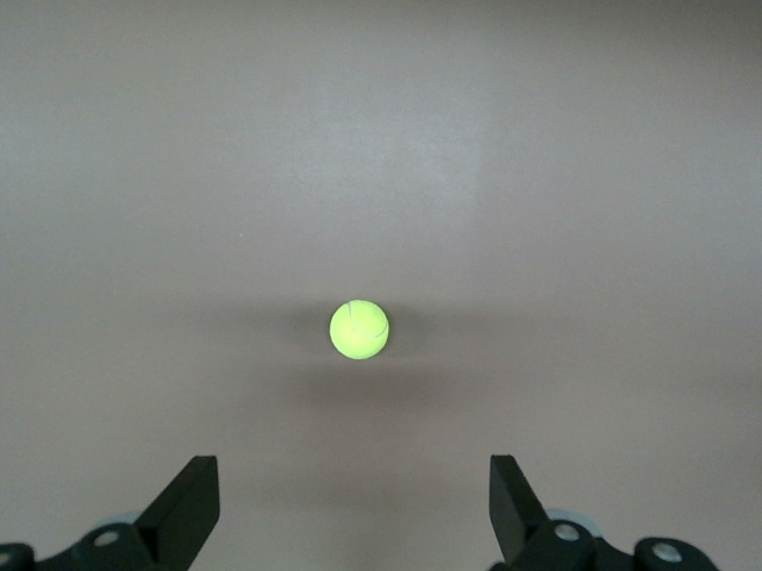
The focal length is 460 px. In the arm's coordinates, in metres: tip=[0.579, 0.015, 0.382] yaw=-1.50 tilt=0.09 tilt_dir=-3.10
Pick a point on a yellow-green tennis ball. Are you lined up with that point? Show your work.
Yellow-green tennis ball: at (358, 321)
Where the gripper would land: (376, 287)
Error right in the image ≈ -0.017 m
Error up in the image ≈ -0.021 m
Image right, in the arm's axes = (cos(yaw), sin(yaw)) = (cos(-1.50), sin(-1.50)) = (0.071, -0.997)
Image up, in the arm's axes = (-sin(yaw), cos(yaw)) = (0.997, 0.071)
Move = error right × image right + error up × image up = -0.017 × (0.071, -0.997) + (-0.021) × (0.997, 0.071) = (-0.022, 0.015) m
New position = tip + move = (0.579, 0.015) + (-0.022, 0.015) = (0.557, 0.030) m
Length of the move = √((-0.022)² + 0.015²) = 0.027 m
Lined up (within 0.02 m)? 0.027 ≥ 0.02, so no
